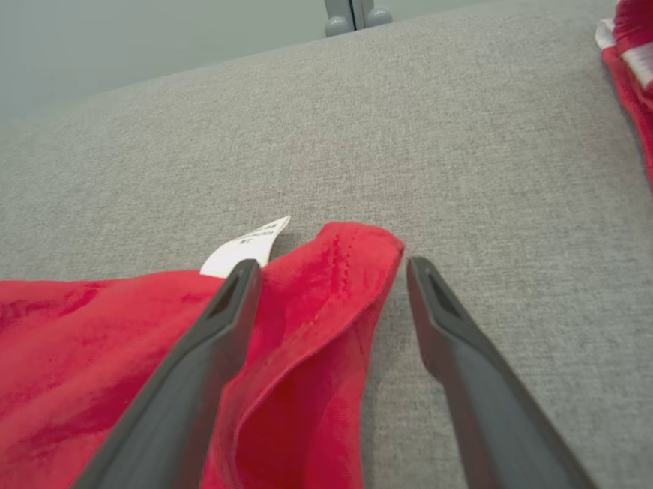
[INFO] estimated 3D distance, the surface at (x=616, y=460) to the surface at (x=226, y=103): 25.6 centimetres
[INFO] the surface at (x=226, y=103) depth (from camera): 24.5 centimetres
[INFO] camera-to-surface at (x=633, y=355) distance: 10.6 centimetres
